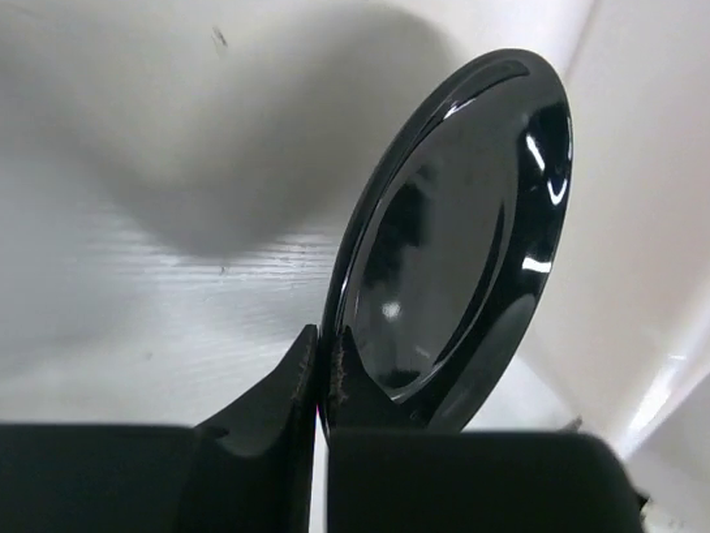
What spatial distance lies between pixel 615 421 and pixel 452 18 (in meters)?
0.203

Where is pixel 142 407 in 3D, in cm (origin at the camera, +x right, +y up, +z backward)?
(-8.5, -5.7, -20.2)

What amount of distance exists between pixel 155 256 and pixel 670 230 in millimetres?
225

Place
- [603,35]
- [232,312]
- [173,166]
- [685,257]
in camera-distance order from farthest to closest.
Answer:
[603,35] > [685,257] > [232,312] > [173,166]

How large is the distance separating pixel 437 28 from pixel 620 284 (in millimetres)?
153

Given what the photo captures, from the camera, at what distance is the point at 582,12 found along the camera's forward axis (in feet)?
0.886

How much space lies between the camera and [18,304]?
151mm

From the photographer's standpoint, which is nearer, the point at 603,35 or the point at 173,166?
the point at 173,166

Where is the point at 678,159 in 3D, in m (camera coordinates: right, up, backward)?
(0.150, 0.049, -0.238)

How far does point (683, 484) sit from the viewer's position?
0.927 metres

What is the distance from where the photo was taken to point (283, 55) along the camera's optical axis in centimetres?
16.9

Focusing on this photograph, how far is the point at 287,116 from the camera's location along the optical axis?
0.595 ft

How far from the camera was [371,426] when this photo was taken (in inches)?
3.04

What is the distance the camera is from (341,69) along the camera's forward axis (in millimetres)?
187

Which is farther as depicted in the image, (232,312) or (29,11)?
(232,312)

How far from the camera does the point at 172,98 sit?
0.497 feet

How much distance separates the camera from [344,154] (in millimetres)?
208

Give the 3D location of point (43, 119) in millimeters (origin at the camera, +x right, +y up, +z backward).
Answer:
(-81, 38, -132)

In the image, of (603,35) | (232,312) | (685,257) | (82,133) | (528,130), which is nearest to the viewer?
(82,133)

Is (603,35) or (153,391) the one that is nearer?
(153,391)

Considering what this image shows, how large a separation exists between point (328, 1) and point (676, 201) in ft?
0.594

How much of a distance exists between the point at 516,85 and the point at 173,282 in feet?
0.444
